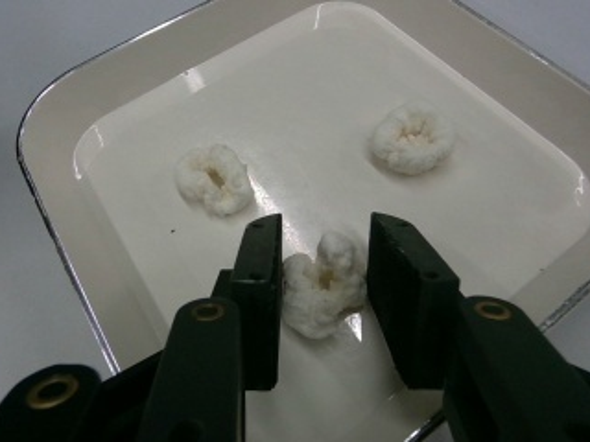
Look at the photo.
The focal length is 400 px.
The spot at (152,148) lies at a distance from the cream tray at (63,245) of about 0.05 m.
In this image, the depth of the spot at (566,242) is roughly 0.11 m.
The cream tray at (63,245) sits 0.11 m from the camera.
The spot at (152,148) has a depth from the camera of 0.14 m.
Along the camera's viewing axis, the spot at (102,181) is 0.14 m out.
